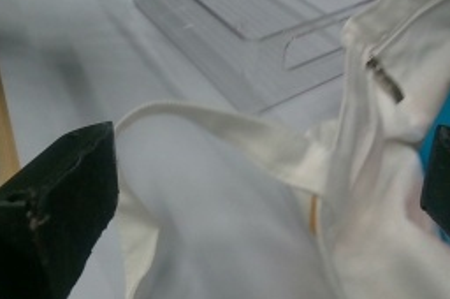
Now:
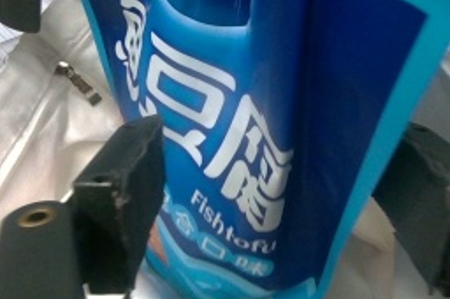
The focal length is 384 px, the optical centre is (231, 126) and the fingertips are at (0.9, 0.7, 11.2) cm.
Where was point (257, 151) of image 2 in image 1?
out of view
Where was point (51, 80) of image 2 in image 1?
[365, 71]
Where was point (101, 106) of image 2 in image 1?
[402, 104]
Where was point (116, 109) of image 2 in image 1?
[419, 111]
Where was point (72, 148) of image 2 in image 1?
[383, 145]
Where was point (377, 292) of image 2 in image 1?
out of view
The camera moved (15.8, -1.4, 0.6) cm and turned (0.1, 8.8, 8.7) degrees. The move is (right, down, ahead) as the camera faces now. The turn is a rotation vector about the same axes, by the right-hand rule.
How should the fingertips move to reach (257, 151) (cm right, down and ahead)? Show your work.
Match in image 1: out of view, so can't triangulate
Estimated depth ≈ 11.7 cm
Right of the camera = (x - centre x) * depth / focal length = (257 - 231) * 11.7 / 384 = 0.8 cm
Down from the camera = (y - centre y) * depth / focal length = (151 - 126) * 11.7 / 384 = 0.8 cm
From the fingertips = (right, down, depth) - fingertips = (0.8, 0.8, 11.7) - (0.9, 0.7, 11.2) = (-0.1, 0.1, 0.5) cm
Would the fingertips close on that exact spot? yes
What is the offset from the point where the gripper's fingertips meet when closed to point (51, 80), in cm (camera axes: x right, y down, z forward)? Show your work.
Match in image 1: (365, 71)
Lens distortion: small
With the camera's turn undone = (365, 71) rotated by (-0.1, -8.8, -8.7) degrees = (293, 59)
Shift in x = 293 - 51 = 242 px
Pixels from centre = 293 - 231 = 62 px
Depth = (focal length * move right - pixels from centre * move ahead) / shift = (384 * 15.8 - 62 * 0.6) / 242 = (6067.2 - 37.2) / 242 = 6030 / 242 = 24.9 cm
Right of the camera = (x - centre x) * depth / focal length = (51 - 231) * 24.9 / 384 = -11.7 cm
Down from the camera = (y - centre y) * depth / focal length = (80 - 126) * 24.9 / 384 = -3.0 cm
From the fingertips = (right, down, depth) - fingertips = (-11.7, -3.0, 24.9) - (0.9, 0.7, 11.2) = (-12.6, -3.7, 13.7) cm
Would the fingertips close on that exact spot? no
